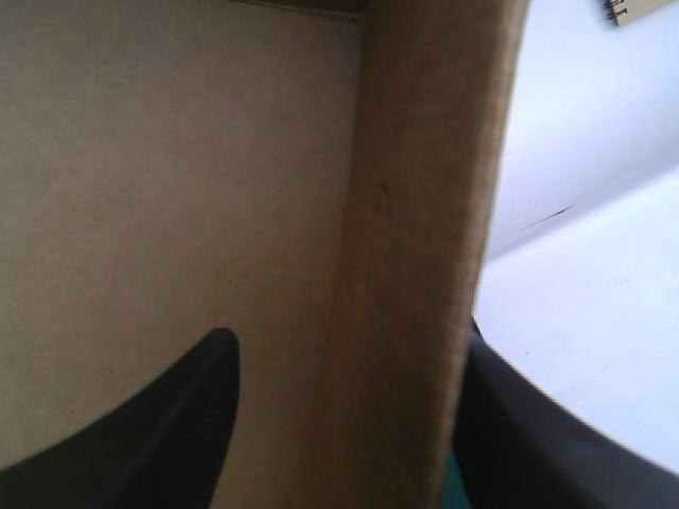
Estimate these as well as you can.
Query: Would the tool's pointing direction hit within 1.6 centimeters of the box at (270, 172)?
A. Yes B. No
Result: B
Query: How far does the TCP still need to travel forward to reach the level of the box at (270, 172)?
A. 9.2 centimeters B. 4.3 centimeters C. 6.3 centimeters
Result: C
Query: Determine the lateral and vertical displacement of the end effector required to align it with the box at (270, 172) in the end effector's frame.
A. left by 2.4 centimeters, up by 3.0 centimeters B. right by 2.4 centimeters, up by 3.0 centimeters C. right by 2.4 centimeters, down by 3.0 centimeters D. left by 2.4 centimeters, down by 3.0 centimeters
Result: A
